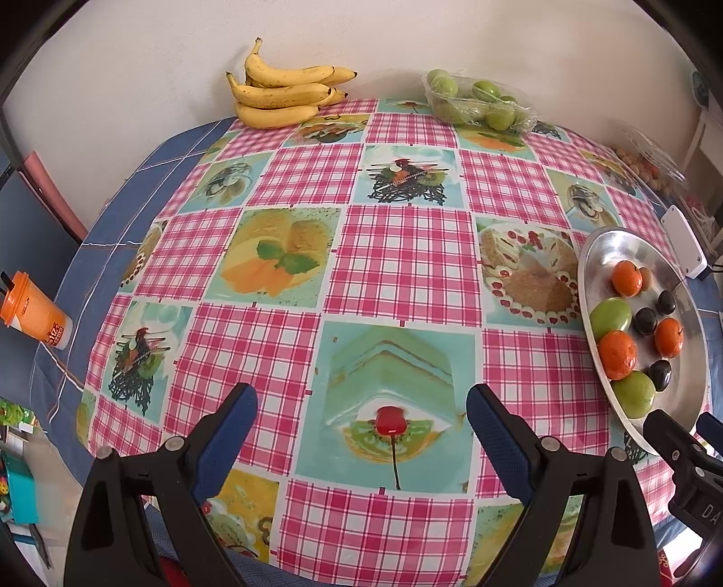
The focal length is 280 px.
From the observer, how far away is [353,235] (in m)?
0.25

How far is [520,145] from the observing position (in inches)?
12.03

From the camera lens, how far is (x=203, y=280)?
0.24 m

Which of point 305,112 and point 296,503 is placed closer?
point 296,503

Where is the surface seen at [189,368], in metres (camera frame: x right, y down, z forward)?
(-0.146, 0.050, 0.201)

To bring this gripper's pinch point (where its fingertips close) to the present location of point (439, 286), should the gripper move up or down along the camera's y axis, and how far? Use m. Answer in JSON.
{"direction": "up", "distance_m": 0.054}

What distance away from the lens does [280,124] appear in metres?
0.38

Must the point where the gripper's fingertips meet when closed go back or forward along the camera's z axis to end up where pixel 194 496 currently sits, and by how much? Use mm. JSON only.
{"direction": "back", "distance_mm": 79}

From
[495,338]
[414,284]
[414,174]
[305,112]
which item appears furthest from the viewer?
[305,112]

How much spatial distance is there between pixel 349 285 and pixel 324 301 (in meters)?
0.02

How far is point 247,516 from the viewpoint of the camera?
14.3 centimetres

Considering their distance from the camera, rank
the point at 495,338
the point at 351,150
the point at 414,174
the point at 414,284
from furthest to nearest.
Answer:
the point at 351,150 → the point at 414,174 → the point at 414,284 → the point at 495,338

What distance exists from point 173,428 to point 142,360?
0.270 feet

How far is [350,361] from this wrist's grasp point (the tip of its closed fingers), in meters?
0.06

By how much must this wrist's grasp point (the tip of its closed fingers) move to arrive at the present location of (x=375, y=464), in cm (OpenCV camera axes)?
(1.0, 6.4, 2.8)

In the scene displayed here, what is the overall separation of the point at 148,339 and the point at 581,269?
0.40 meters

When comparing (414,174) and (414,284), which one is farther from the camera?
(414,174)

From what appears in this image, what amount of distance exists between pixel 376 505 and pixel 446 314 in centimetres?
14.6

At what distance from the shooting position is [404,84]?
1.254 feet

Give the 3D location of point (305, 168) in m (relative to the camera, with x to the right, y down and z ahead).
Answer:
(-0.068, -0.177, 0.309)

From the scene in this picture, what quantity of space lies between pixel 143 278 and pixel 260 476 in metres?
0.27

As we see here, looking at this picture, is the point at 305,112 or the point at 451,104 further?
the point at 305,112

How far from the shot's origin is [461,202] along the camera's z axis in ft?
0.85

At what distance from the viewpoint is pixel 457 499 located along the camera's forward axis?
14.1cm

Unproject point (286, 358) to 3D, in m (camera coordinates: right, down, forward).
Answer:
(-0.055, 0.036, 0.200)

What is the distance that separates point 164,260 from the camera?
0.27m

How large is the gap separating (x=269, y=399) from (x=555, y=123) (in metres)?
0.65
